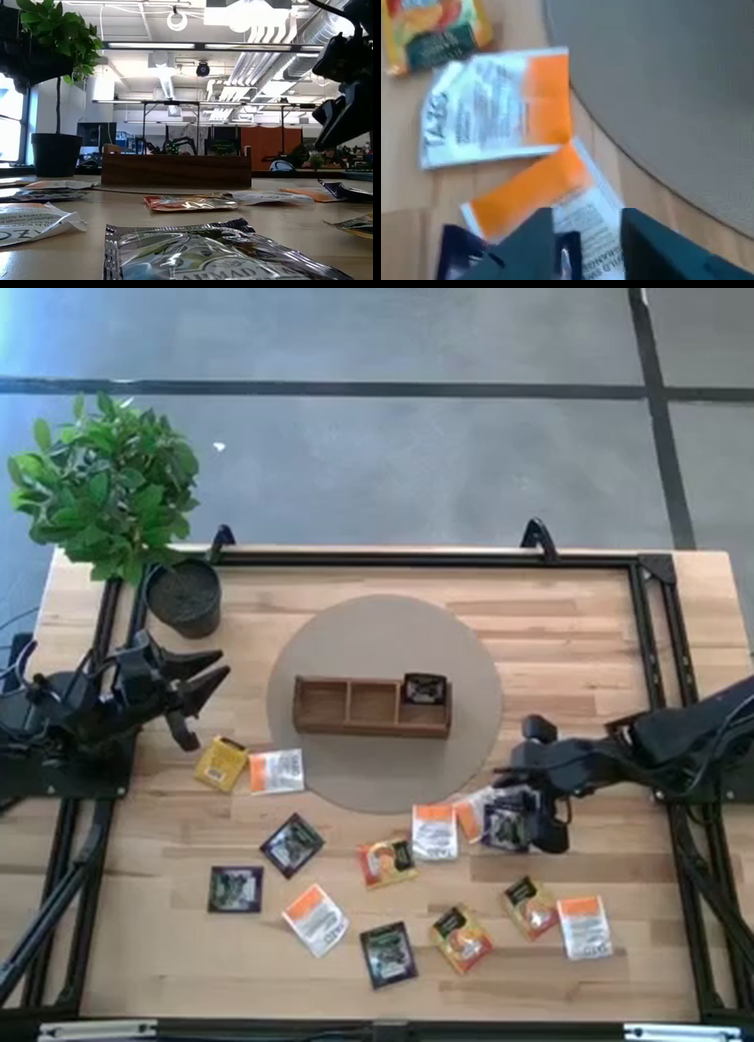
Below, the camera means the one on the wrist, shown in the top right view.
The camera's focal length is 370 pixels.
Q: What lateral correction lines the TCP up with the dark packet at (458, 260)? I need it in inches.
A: 2.2 inches left
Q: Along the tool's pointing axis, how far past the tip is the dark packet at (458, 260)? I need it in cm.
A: Approximately 4.0 centimetres
